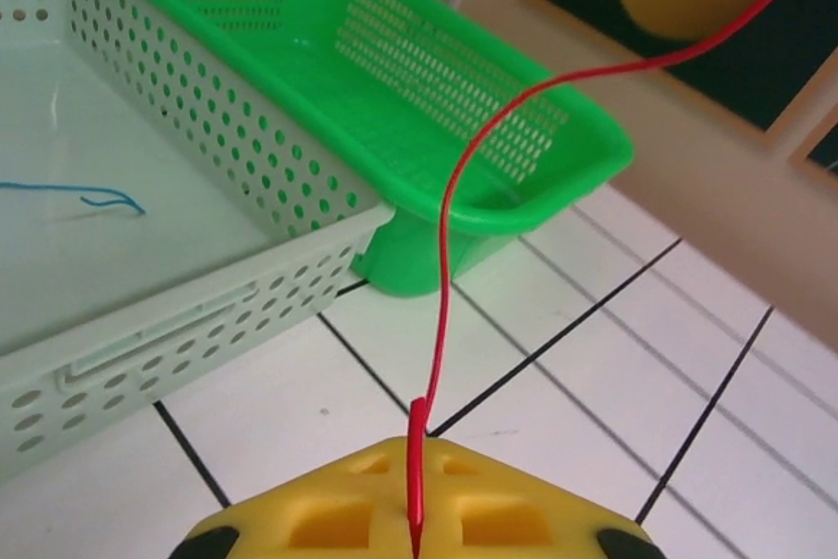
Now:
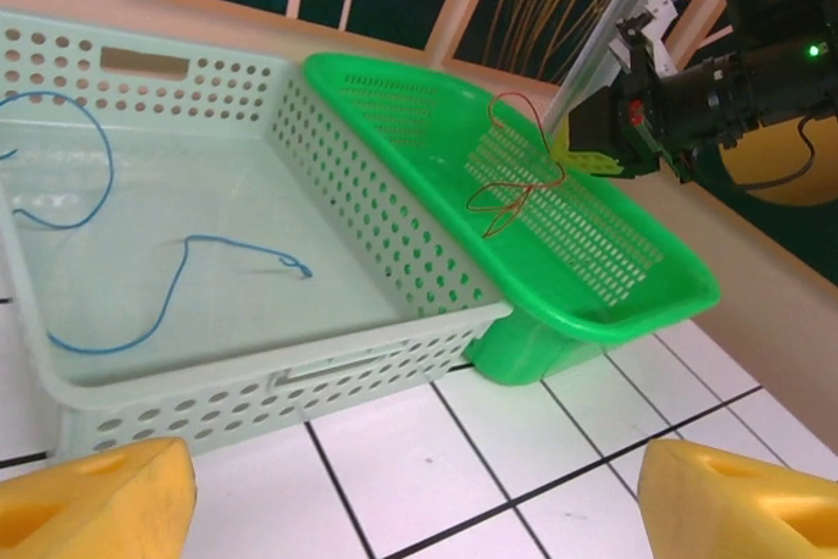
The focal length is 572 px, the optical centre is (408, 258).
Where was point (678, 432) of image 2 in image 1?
[605, 308]
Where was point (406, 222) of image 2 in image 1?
[253, 123]
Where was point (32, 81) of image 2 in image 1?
out of view
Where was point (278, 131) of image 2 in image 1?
[79, 31]
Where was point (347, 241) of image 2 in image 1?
[192, 158]
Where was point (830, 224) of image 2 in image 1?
[737, 54]
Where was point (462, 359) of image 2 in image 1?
[352, 278]
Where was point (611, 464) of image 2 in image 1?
[538, 362]
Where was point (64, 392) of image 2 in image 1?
out of view
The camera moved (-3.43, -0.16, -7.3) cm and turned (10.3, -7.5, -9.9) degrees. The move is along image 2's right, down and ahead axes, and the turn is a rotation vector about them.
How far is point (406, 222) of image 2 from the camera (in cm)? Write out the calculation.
Same point in image 1: (253, 123)
Lens distortion: small
With the camera's turn undone = (253, 123) rotated by (-10.3, 7.5, 9.9) degrees = (349, 213)
Shift in x = 349 - 406 = -57 px
Pixels from centre = 349 - 408 = -59 px
Depth = (focal length * move right - pixels from centre * move ahead) / shift = (572 * (-3.43) - (-59) * (-7.3)) / (-57) = (-1961.96 - 430.7) / (-57) = -2392.66 / (-57) = 42.0 cm
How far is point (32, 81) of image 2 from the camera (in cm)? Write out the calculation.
Same point in image 1: out of view, so can't triangulate
Depth ~ 41.2 cm
